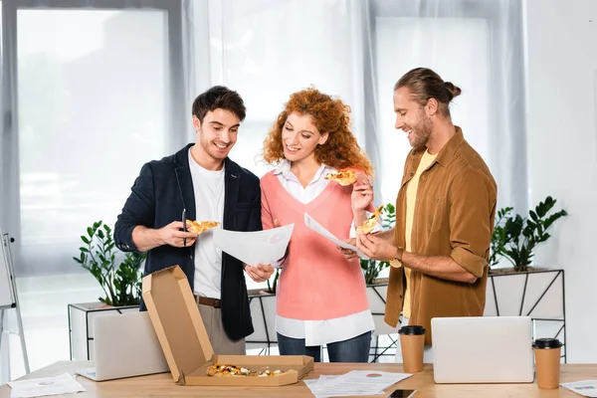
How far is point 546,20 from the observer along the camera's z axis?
8.44 m

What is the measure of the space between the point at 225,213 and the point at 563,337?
13.3ft

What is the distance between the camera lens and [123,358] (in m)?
4.07

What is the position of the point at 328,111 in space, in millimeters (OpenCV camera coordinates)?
(111, -319, 4985)

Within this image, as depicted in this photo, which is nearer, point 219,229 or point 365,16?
point 219,229

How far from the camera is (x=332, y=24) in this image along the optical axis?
847 centimetres

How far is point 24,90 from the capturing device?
769cm

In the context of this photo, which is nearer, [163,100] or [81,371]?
[81,371]

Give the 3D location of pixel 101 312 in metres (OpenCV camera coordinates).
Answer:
(-1.00, 0.58, 6.94)

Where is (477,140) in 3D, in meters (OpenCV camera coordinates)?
(1.19, -0.39, 9.04)

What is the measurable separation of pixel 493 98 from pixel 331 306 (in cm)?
455

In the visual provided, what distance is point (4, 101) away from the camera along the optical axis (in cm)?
761

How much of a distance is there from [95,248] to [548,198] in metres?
2.73

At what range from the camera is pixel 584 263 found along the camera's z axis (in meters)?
8.00

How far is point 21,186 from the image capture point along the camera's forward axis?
767 centimetres

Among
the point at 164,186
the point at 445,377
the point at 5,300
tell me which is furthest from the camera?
the point at 5,300

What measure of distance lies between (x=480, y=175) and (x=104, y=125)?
3.97 m

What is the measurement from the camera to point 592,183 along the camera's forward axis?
7815mm

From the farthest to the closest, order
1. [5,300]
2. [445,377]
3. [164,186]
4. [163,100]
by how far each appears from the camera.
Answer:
[163,100]
[5,300]
[164,186]
[445,377]

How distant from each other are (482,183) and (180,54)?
4071mm

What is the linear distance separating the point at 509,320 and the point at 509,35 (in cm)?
557

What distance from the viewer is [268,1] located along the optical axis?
830 cm

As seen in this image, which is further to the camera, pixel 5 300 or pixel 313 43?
pixel 313 43
